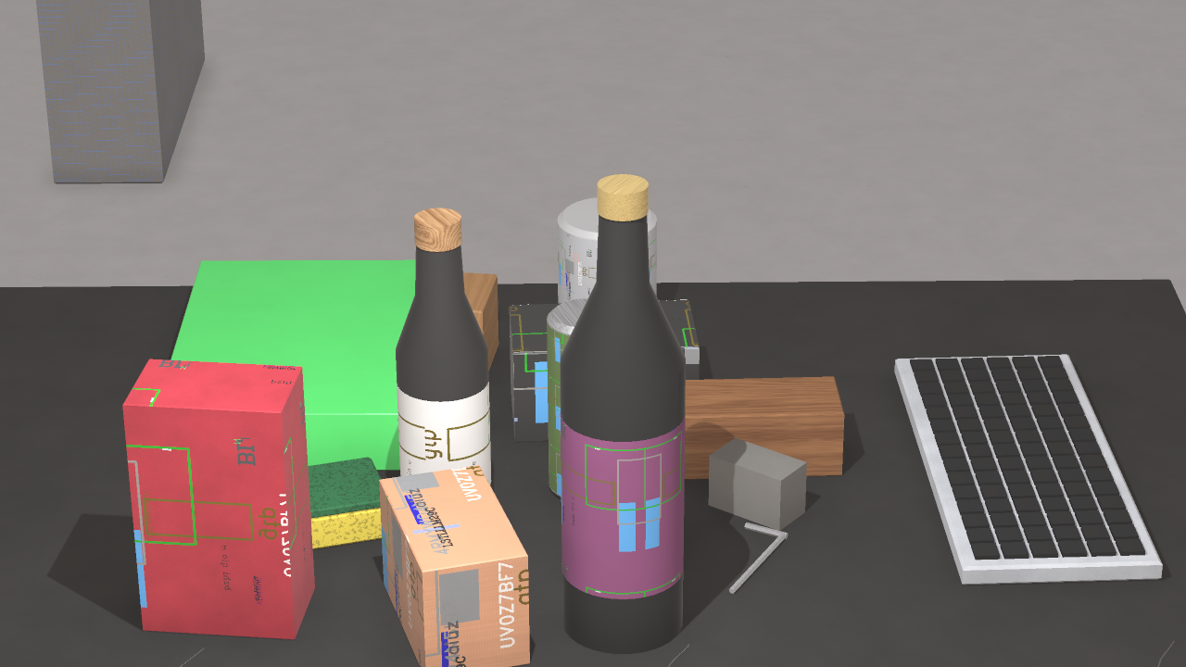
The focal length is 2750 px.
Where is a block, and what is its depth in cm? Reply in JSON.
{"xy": [765, 421], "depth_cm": 189.0}
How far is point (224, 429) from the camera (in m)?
1.665
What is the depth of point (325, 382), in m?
1.945
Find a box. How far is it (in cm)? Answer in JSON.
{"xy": [455, 570], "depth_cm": 165.6}
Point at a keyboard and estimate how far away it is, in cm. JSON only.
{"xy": [1023, 471], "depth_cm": 188.2}
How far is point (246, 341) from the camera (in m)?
2.004
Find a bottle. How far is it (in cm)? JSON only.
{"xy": [442, 359], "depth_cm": 175.6}
